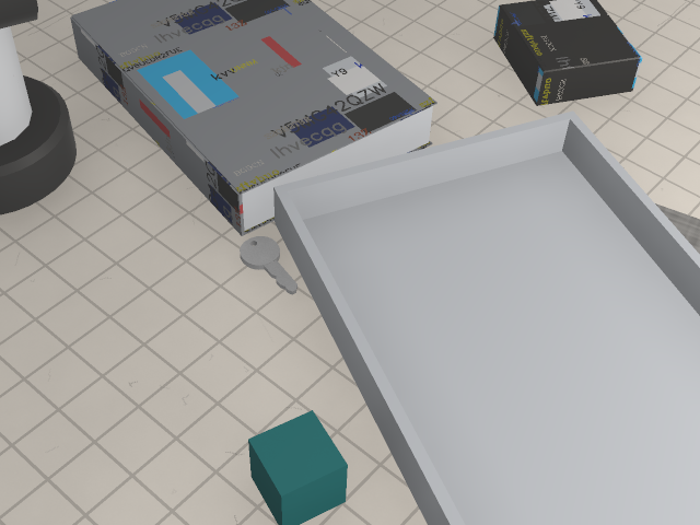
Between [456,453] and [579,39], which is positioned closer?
[456,453]

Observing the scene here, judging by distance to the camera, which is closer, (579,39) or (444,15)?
(579,39)

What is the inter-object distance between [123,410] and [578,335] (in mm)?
235

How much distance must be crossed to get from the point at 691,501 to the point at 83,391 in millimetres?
294

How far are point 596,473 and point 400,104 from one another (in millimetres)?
251

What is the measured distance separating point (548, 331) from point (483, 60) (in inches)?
9.56

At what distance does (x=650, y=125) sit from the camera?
645 millimetres

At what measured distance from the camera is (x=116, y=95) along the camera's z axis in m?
0.643

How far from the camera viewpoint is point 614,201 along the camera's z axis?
22.82 inches

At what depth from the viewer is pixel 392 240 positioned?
563 mm

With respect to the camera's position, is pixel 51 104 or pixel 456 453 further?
pixel 51 104

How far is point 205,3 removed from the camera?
2.183ft

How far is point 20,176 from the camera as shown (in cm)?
55.5

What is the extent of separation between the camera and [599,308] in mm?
532

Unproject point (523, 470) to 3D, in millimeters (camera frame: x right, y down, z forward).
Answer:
(81, 97, 463)

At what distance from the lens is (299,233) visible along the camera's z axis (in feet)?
1.733

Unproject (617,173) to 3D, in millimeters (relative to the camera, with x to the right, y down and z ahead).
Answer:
(153, -51, 569)
